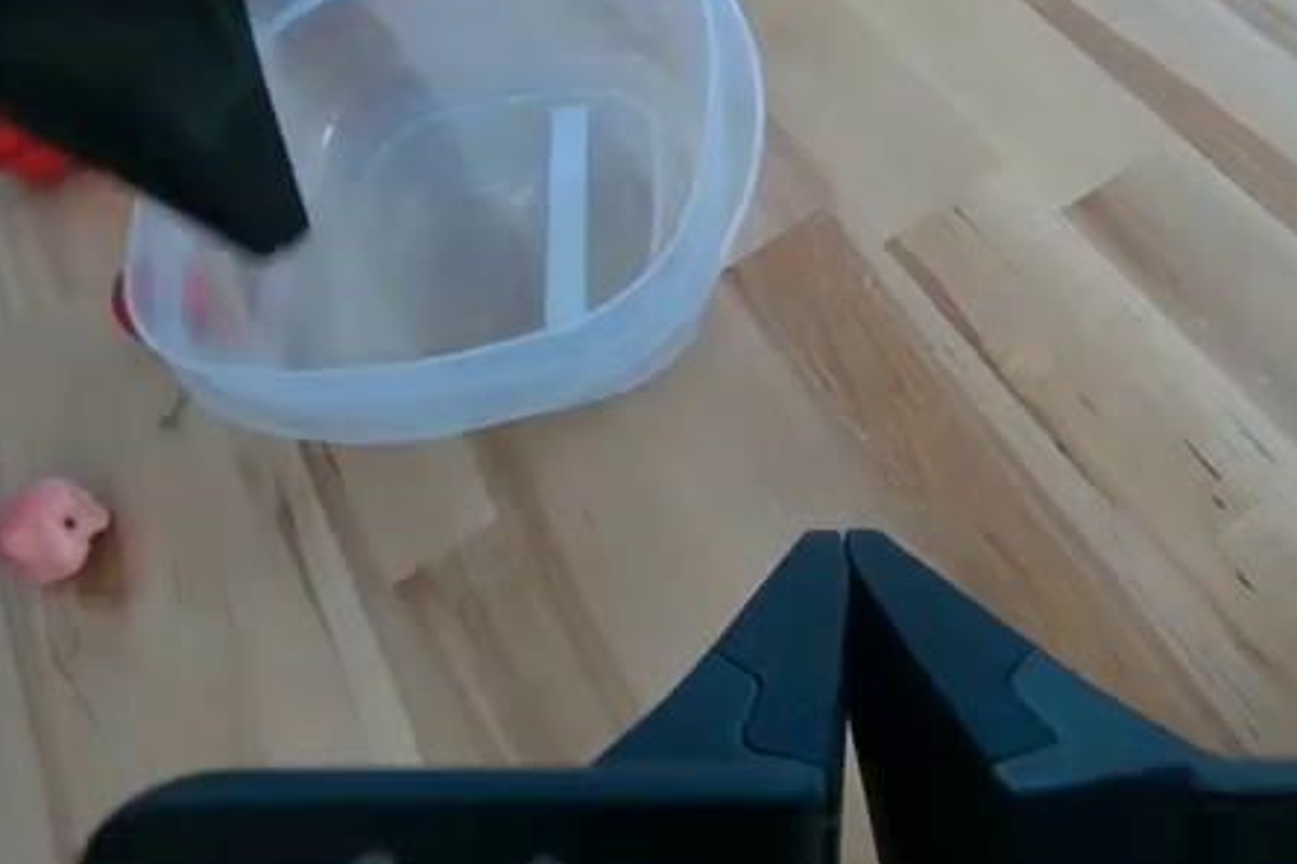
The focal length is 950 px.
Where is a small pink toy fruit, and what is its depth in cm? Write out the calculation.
Position in the image: (36, 537)
Opposite edges: (5, 504), (87, 554)
Span in pixels = √((87 − 5)² + (554 − 504)²) = 96 px
Real span ≈ 2.6 cm
Depth = focal length × real span ÷ span in pixels = 950 × 2.6 ÷ 96 = 25.7 cm
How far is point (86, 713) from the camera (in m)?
0.256
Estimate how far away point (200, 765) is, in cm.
24.5
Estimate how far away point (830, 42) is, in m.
0.318
